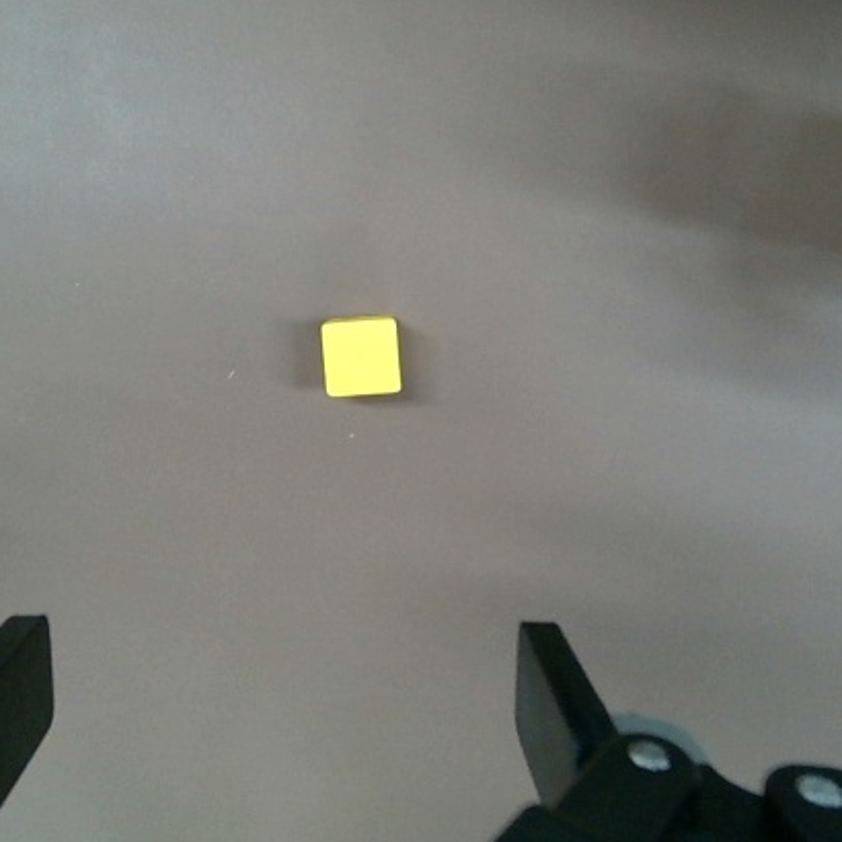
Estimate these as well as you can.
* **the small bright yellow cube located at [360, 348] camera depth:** 53 cm.
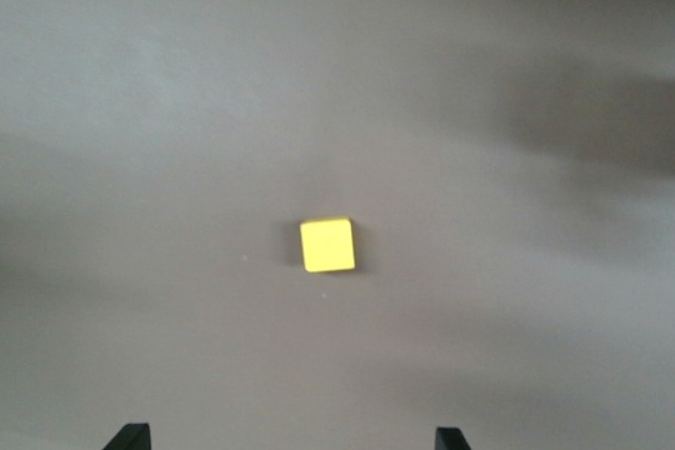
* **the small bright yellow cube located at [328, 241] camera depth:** 49 cm.
